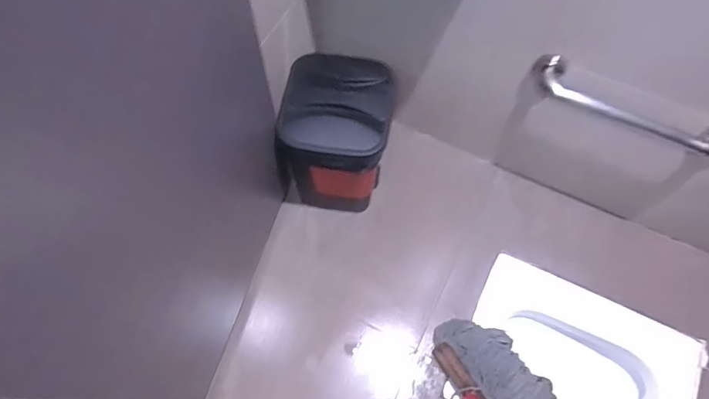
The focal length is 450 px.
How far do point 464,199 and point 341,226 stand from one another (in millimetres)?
350

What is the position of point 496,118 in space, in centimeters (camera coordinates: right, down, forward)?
(37.8, -21.4, 121.9)

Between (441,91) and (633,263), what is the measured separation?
0.731 m

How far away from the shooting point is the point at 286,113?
3.335 ft

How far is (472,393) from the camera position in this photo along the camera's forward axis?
102.7 centimetres

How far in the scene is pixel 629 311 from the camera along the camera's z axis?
1.246 meters

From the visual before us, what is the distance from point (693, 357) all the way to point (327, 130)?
107.7 centimetres

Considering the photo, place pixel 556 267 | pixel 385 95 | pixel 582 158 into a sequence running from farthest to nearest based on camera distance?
pixel 556 267
pixel 582 158
pixel 385 95

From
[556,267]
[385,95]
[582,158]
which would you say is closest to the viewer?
[385,95]

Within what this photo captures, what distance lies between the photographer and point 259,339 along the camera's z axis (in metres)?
1.125

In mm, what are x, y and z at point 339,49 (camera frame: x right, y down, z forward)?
(-41, -398, 1210)

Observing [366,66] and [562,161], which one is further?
[562,161]

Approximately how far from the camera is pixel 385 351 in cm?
112.9

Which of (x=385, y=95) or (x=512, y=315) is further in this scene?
(x=512, y=315)

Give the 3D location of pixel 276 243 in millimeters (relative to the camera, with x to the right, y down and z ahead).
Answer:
(-211, 121, 1218)

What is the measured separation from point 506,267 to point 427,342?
305 millimetres

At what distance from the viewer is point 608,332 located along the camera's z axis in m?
1.181

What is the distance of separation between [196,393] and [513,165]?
99.4cm

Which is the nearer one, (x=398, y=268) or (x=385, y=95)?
(x=385, y=95)

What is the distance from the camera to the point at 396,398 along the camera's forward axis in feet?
3.518

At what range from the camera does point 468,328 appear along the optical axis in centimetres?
112.8

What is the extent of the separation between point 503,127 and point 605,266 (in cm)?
49.7

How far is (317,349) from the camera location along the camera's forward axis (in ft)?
3.683
